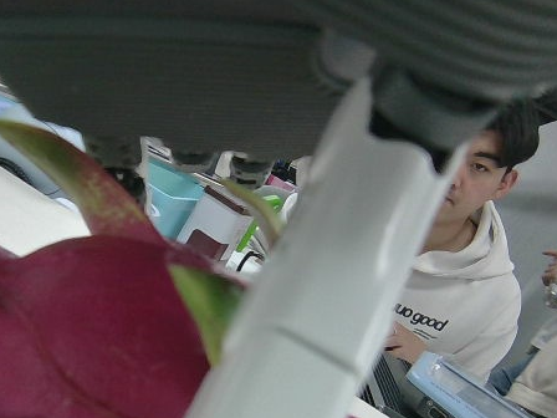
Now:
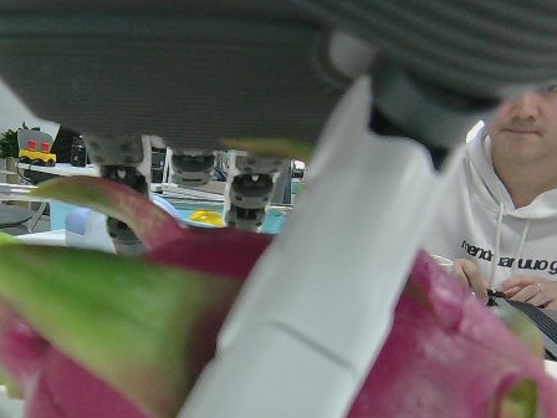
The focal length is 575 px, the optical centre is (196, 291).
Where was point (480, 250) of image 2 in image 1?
hidden
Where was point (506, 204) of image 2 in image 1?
hidden
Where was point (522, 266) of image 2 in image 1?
hidden
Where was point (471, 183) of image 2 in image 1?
hidden
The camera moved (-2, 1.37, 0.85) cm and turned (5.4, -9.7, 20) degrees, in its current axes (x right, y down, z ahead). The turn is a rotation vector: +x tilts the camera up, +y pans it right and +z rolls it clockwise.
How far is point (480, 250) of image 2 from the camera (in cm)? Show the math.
Match in image 1: hidden, so can't triangulate
Depth: about 110.7 cm
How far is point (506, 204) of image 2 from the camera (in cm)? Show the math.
Match in image 1: hidden, so can't triangulate
Depth: about 109.6 cm
